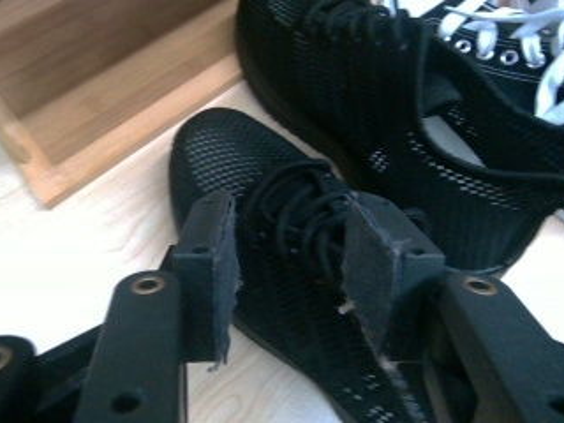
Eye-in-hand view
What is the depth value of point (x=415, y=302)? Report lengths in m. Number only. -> 0.079
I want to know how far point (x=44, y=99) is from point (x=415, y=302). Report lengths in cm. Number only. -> 31.3
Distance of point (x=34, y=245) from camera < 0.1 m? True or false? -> False
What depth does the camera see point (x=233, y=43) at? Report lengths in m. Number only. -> 0.320
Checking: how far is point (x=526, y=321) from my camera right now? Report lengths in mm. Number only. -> 65
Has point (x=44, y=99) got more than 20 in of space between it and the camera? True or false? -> False
